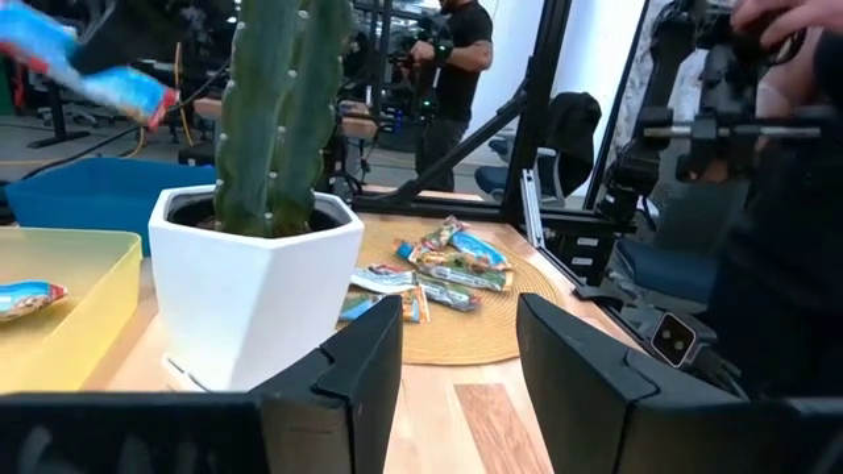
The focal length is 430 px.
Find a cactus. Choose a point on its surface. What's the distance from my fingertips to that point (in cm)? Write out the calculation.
Where the fingertips would meet: at (464, 315), depth: about 11.0 cm
Cactus: at (291, 33), depth: about 24.2 cm
Ahead = object depth - fingertip depth = 24.2 - 11.0 = 13.2 cm
Right of the fingertips: about -8.6 cm
Down from the fingertips: about -13.7 cm
Distance = sqrt(ahead^2 + right^2 + down^2) = sqrt(13.2^2 + (-8.6)^2 + (-13.7)^2) = 20.9 cm
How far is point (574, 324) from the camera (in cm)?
8.6
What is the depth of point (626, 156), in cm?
85.1
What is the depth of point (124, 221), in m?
0.477
